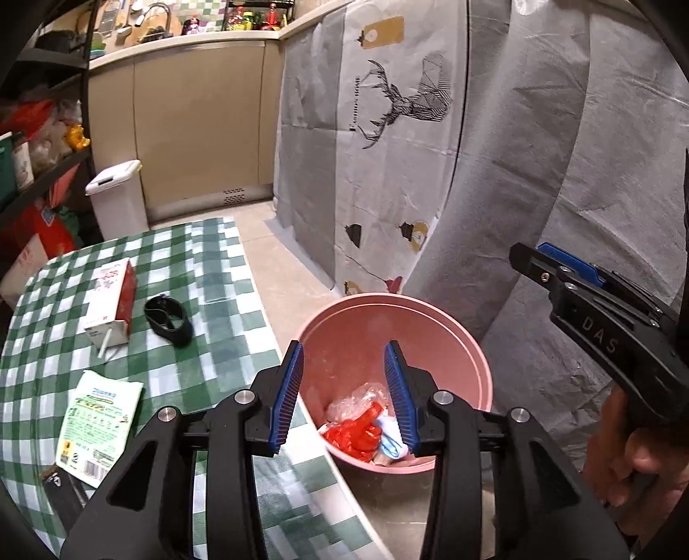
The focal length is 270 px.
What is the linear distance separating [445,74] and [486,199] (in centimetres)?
20.9

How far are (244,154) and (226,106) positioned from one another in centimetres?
24.5

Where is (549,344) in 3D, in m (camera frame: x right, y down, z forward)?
(0.263, 0.083, 0.259)

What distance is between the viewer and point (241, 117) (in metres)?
0.899

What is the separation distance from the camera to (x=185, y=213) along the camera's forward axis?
40.94 inches

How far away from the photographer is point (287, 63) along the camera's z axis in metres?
0.727

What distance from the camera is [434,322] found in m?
0.372

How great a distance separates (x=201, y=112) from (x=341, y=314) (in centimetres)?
101.7

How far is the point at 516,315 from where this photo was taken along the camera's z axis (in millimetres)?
308

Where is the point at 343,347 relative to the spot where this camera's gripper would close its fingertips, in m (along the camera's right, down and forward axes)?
(-0.002, 0.068, 0.271)

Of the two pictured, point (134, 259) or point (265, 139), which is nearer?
point (134, 259)

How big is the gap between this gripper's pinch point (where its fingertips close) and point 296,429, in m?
0.112

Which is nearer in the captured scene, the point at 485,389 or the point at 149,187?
the point at 485,389

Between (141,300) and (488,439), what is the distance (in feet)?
1.214

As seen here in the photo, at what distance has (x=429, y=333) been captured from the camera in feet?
1.247

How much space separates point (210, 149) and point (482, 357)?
117.3cm

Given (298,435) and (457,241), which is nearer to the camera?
(298,435)

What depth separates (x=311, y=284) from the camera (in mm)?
814

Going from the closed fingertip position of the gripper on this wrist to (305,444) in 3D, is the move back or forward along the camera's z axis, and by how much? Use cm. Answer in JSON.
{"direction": "forward", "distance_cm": 5.0}

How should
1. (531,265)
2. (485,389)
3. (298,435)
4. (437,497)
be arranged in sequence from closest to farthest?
(437,497) < (531,265) < (298,435) < (485,389)

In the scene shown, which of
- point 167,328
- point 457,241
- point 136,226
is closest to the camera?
point 167,328

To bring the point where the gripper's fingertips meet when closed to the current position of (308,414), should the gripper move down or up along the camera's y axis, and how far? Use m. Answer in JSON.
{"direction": "down", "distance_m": 0.080}

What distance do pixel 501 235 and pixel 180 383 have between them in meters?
0.390

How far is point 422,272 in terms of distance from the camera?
0.396m

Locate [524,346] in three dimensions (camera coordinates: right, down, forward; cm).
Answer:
(24.8, 9.1, 29.6)

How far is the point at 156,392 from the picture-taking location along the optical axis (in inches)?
7.34

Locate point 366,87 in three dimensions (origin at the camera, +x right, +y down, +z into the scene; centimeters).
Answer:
(4.1, -37.3, 41.3)
